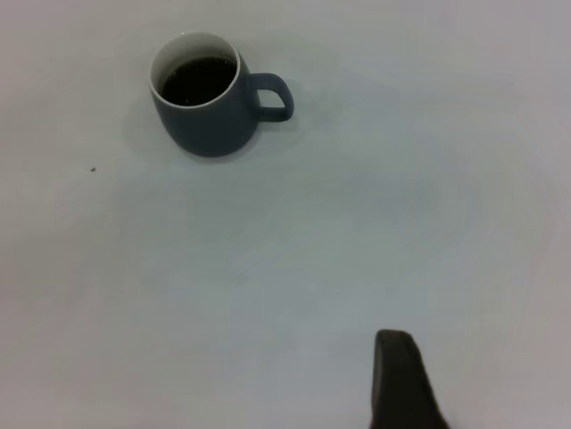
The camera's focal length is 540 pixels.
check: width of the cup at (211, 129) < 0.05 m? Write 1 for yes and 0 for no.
0
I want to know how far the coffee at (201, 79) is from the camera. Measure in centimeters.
The camera is separated from the coffee at (201, 79) by 52.6 cm.
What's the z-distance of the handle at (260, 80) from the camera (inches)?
The z-distance from the camera to the handle at (260, 80) is 19.4 in.
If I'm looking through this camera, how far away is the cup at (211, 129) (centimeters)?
The cup at (211, 129) is at a depth of 48.9 cm.
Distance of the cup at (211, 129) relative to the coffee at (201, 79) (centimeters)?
The real-world distance between the coffee at (201, 79) and the cup at (211, 129) is approximately 6.7 cm.
